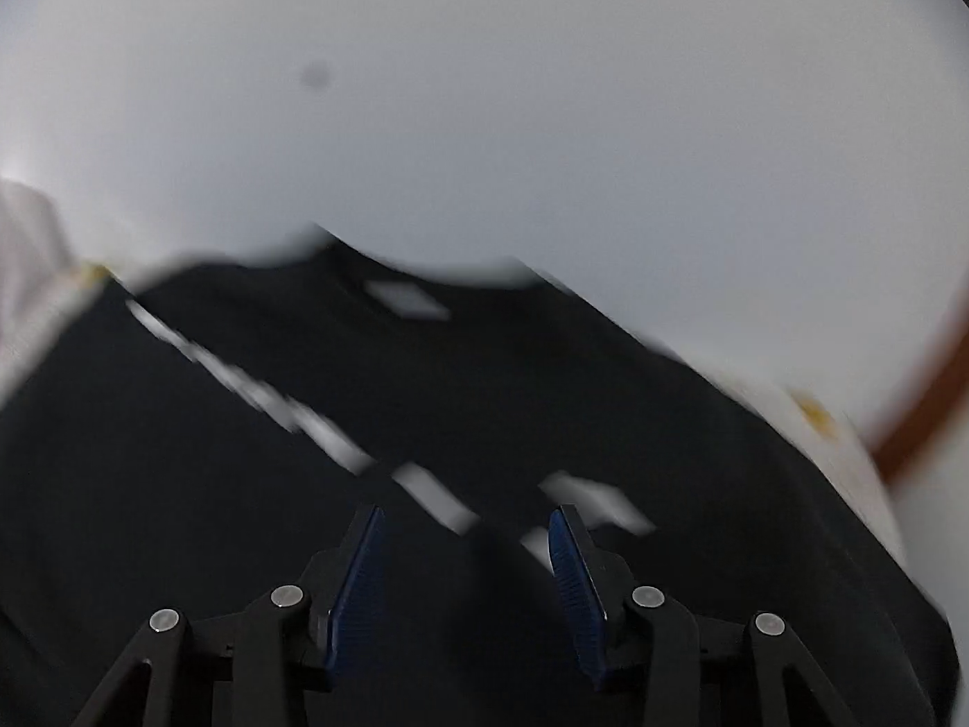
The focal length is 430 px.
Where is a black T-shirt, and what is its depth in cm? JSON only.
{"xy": [249, 524], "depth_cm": 15.3}
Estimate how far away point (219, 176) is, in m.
0.26
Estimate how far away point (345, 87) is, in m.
0.22
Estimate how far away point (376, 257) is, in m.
0.31
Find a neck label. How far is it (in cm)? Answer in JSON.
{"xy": [405, 298], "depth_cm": 26.6}
